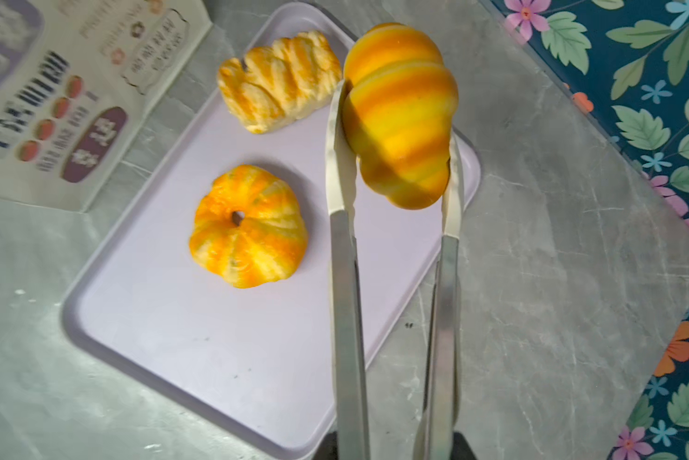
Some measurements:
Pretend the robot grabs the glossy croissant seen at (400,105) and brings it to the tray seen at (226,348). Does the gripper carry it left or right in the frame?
Left.
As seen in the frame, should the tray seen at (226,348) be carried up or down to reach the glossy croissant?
Up.
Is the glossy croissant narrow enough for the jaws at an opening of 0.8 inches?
No.
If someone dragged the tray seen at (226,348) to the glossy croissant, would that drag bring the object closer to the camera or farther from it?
Closer.
